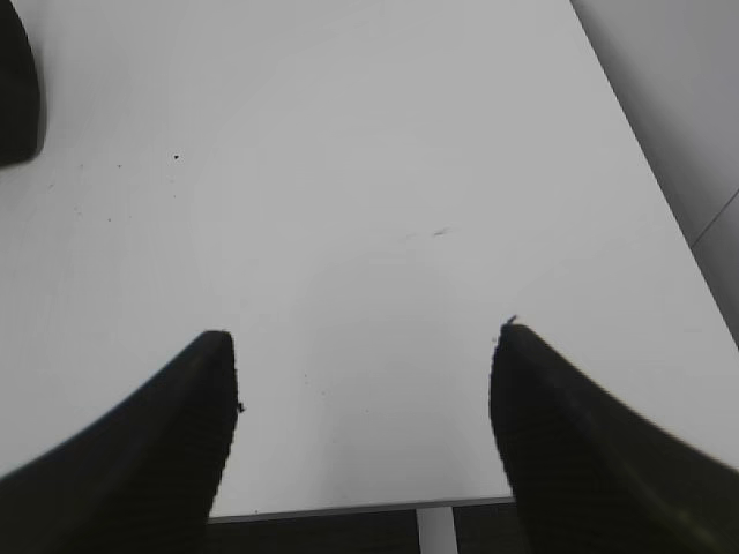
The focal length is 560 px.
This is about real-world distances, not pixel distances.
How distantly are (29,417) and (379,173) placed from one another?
0.904 ft

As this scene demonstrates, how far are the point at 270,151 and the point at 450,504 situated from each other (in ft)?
0.929

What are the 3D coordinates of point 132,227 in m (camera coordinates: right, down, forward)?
(-0.170, -0.020, 0.403)

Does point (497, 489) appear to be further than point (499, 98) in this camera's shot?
No

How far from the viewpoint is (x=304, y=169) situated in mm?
434

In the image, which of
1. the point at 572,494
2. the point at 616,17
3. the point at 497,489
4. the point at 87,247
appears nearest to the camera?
the point at 572,494

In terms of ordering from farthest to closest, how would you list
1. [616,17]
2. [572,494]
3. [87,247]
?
[616,17] → [87,247] → [572,494]

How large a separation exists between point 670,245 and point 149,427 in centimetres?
39.5

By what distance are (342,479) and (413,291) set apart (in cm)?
12.6

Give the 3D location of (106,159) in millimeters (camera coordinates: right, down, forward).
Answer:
(-203, -74, 437)

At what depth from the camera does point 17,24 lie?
0.450 meters

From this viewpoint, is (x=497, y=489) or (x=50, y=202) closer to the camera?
(x=497, y=489)

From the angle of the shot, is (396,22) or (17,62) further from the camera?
(396,22)

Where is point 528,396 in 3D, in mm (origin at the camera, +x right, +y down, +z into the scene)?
(27, 25, 100)

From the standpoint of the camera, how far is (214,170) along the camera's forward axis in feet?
1.421

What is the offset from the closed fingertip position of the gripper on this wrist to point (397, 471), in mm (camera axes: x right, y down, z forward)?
(15, 93, 192)

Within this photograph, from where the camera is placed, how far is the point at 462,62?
50.3 centimetres

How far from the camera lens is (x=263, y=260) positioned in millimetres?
388

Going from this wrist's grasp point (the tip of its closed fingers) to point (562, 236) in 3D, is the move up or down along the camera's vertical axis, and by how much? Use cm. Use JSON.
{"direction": "up", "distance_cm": 4.0}

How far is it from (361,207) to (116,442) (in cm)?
34.3

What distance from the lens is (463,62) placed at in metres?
0.503

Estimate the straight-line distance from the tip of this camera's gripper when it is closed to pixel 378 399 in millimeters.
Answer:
222

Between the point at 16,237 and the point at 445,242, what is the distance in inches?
11.75

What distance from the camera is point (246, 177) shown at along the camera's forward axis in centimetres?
42.9

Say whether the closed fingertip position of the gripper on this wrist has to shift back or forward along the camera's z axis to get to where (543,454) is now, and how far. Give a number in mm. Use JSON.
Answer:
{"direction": "back", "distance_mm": 27}

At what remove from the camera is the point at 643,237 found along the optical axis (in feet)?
1.308

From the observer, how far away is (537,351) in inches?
4.13
